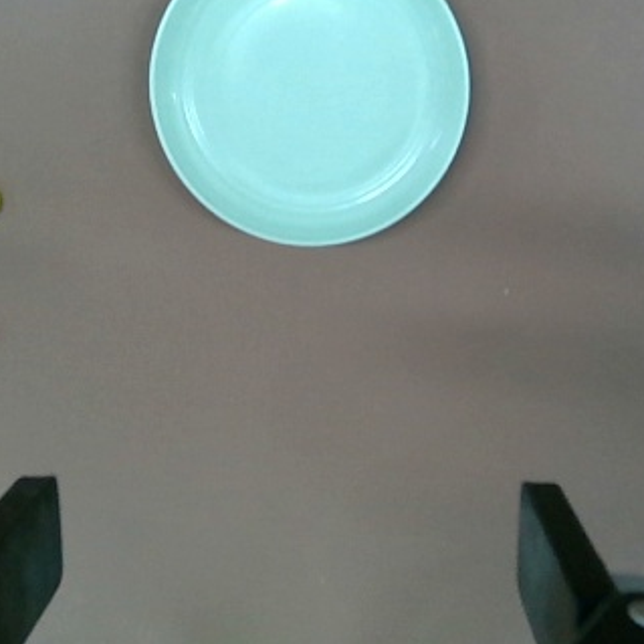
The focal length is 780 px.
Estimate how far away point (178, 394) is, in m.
0.568
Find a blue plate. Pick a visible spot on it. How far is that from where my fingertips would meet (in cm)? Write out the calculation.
Where the fingertips would meet: pixel (296, 499), depth ≈ 16.4 cm
Blue plate: pixel (309, 65), depth ≈ 50.2 cm
Ahead = object depth − fingertip depth = 50.2 − 16.4 = 33.8 cm
Right of the fingertips ≈ -1.4 cm
Down from the fingertips ≈ -15.6 cm
Total distance = √(ahead² + right² + down²) = √(33.8² + (-1.4)² + (-15.6)²) = 37.3 cm
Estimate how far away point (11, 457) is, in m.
0.584
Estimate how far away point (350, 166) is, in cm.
51.9
